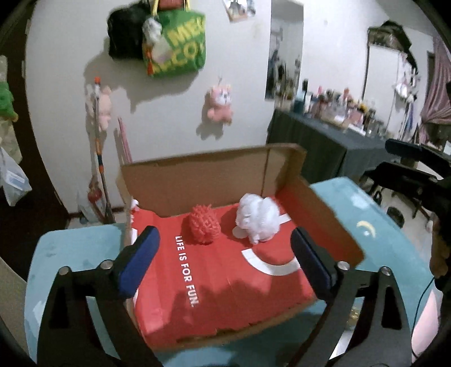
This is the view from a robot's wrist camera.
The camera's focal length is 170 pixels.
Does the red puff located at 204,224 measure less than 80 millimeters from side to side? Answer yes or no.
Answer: yes
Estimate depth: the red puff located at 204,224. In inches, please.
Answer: 10.5 inches
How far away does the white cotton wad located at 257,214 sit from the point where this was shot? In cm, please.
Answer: 28.3 centimeters
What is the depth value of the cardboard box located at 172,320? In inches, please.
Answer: 7.0 inches
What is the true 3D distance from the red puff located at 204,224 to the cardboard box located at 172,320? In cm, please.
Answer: 16.0 centimeters
